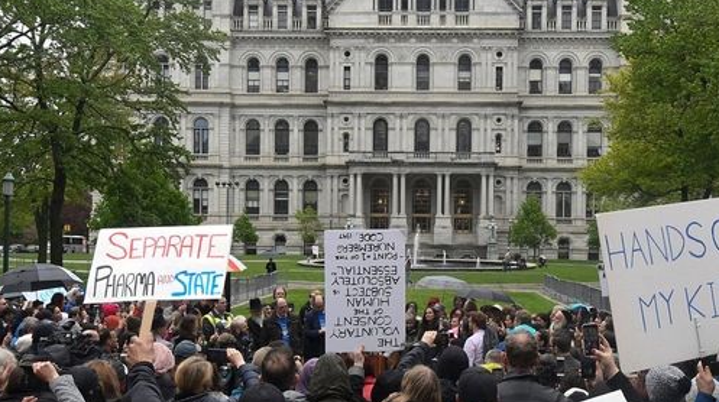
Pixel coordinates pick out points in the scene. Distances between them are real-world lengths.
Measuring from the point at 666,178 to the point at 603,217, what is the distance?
3444 centimetres

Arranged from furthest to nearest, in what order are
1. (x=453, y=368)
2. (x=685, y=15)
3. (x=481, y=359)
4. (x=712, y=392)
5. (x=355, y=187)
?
(x=355, y=187)
(x=685, y=15)
(x=481, y=359)
(x=453, y=368)
(x=712, y=392)

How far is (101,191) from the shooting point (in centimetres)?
3312

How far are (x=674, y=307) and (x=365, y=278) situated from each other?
11.4 feet

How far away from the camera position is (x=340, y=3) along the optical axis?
223 ft

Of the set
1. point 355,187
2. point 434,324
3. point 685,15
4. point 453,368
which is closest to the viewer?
point 453,368

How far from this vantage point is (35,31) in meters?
27.8

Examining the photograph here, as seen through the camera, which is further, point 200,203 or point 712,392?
point 200,203

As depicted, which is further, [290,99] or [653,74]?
[290,99]

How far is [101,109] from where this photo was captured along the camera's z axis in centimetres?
3010

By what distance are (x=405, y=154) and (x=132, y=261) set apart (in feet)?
199

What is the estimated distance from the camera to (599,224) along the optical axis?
255 inches

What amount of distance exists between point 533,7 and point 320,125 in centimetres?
1731

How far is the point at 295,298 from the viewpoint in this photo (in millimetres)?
31877

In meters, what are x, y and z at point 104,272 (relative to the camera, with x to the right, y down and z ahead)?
(-1.90, 0.54, 7.35)

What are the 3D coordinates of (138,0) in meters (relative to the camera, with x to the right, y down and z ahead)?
(-8.06, -7.30, 35.79)

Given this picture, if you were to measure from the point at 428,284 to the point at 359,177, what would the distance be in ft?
140

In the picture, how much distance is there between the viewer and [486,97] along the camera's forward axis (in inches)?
2668

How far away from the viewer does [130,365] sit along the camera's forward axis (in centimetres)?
550

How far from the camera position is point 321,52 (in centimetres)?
6986

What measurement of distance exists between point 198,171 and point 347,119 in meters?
11.4

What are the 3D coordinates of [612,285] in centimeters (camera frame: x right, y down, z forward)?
(167, 56, 637)

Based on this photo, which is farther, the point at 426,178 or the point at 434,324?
the point at 426,178
